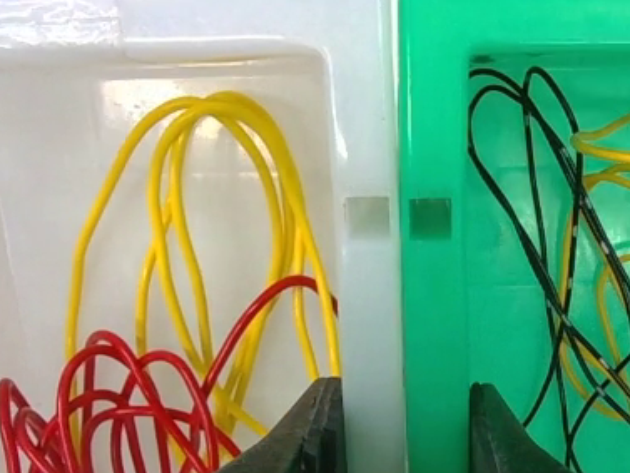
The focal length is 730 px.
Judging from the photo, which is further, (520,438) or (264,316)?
(264,316)

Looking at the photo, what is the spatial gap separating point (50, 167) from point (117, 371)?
55 mm

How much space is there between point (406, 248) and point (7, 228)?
0.129 metres

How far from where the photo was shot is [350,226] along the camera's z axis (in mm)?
114

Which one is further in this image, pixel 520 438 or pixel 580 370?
pixel 580 370

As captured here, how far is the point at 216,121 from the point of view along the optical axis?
7.68 inches

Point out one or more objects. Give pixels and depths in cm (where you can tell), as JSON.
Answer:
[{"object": "red wires", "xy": [117, 418]}, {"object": "black wires", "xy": [560, 268]}, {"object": "white tray", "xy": [226, 4], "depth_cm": 11.3}]

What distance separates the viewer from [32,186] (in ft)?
0.661

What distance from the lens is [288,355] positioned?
0.198 m

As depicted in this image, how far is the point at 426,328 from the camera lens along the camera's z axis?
114 mm

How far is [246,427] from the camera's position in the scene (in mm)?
201

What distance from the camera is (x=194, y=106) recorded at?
7.39 inches

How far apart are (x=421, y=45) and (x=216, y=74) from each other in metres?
0.091

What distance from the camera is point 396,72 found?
0.356 ft

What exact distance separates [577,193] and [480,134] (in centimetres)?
2.9

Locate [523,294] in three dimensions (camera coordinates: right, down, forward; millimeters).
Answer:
(55, 15, 185)

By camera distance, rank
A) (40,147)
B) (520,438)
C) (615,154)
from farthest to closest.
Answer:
(40,147), (615,154), (520,438)

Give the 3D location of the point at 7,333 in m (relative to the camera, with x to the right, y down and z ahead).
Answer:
(-0.079, 0.026, 0.203)
